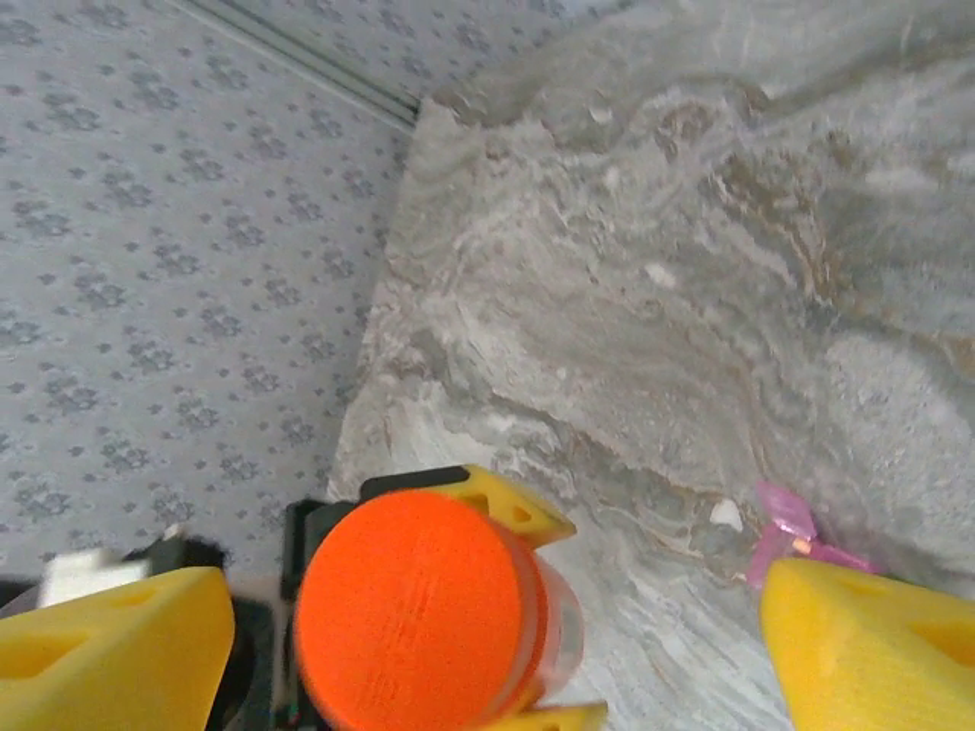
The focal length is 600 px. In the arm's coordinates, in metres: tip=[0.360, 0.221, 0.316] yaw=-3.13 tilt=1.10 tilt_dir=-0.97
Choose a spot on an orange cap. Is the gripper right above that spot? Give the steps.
Orange cap: pixel (418, 608)
Going straight down, the gripper lands at: (966, 598)
Gap right in the image ≈ -0.032 m
Gap up in the image ≈ -0.002 m
Image right, in the arm's axes = (cos(yaw), sin(yaw)) = (cos(-3.13), sin(-3.13)) = (-1.000, -0.012)
Image up, in the arm's axes = (-sin(yaw), cos(yaw)) = (0.012, -1.000)
Move = gap right × image right + gap up × image up = -0.032 × (-1.000, -0.012) + (-0.002) × (0.012, -1.000) = (0.032, 0.002) m
Target = tip + move = (0.360, 0.221) + (0.032, 0.002) = (0.392, 0.223) m
Length of the move = √(0.032² + 0.002²) = 0.032 m
Lined up (within 0.02 m)? 0.032 ≥ 0.02, so no
